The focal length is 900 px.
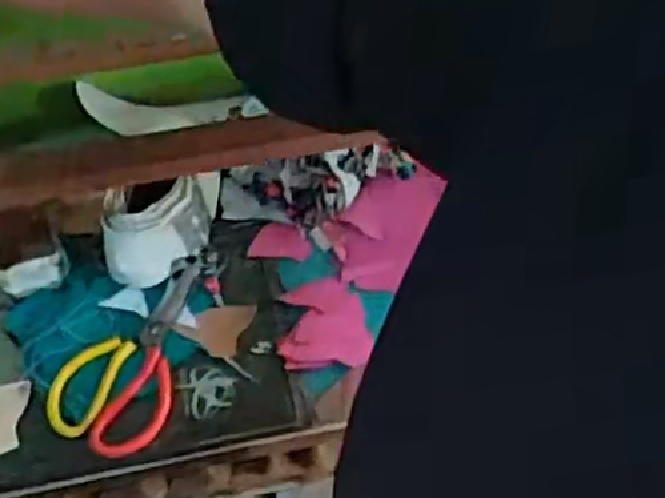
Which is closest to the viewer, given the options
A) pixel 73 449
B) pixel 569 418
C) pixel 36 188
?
pixel 569 418

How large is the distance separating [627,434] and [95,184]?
0.435m

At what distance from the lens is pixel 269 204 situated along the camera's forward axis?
100.9cm

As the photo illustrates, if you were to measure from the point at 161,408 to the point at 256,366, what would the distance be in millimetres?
98

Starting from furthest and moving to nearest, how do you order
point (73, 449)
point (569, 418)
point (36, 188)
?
point (73, 449), point (36, 188), point (569, 418)

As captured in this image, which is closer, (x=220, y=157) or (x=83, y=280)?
(x=220, y=157)

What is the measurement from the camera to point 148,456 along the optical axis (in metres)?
0.821

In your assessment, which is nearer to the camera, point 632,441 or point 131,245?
point 632,441

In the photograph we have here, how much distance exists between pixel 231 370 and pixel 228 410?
1.67 inches

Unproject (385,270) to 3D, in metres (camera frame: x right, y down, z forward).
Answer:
(0.057, 0.023, 0.956)

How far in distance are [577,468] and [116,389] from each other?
0.494 m

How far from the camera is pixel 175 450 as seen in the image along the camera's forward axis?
32.36 inches

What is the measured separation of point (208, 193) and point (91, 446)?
0.306 m

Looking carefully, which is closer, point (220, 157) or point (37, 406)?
point (220, 157)

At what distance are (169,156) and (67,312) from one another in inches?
10.34

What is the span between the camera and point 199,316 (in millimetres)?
894

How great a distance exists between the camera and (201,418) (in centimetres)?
83.5

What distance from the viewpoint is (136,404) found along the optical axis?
0.838 metres

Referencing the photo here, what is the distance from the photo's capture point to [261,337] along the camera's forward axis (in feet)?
2.919

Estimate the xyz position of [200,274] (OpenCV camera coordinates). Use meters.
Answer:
(-0.134, 0.026, 0.911)

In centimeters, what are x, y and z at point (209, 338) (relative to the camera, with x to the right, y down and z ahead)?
(-12.1, 8.8, 88.4)

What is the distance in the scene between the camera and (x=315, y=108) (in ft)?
1.138

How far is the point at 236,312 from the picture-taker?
2.967ft
